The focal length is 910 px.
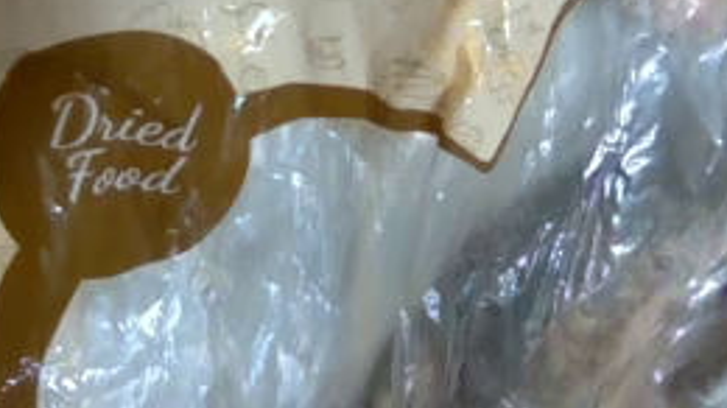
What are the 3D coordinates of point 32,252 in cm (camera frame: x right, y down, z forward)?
(-3.2, 0.5, 8.7)

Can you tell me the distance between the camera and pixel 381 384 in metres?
0.113

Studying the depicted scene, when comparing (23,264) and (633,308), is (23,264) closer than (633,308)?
Yes

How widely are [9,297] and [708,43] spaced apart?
0.297 ft

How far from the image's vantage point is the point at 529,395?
0.123 metres

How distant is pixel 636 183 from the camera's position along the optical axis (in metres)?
0.122

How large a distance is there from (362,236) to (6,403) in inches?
1.65

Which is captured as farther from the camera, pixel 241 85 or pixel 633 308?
pixel 633 308

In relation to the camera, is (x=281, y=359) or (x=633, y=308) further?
(x=633, y=308)

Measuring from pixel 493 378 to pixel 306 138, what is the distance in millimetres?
45

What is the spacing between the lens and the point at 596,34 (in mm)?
112

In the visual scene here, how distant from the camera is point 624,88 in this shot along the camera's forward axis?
0.116 m

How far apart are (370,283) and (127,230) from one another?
0.100 feet

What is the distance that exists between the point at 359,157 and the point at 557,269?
35 millimetres

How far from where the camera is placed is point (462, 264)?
113 millimetres

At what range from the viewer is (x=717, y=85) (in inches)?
4.83

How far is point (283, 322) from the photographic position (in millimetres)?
103

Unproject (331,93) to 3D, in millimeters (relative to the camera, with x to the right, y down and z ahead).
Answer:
(-3, -11, 97)

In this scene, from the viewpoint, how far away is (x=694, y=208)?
128 mm

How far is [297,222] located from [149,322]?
0.019m

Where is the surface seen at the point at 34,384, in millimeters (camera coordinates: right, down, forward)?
(-33, 18, 90)
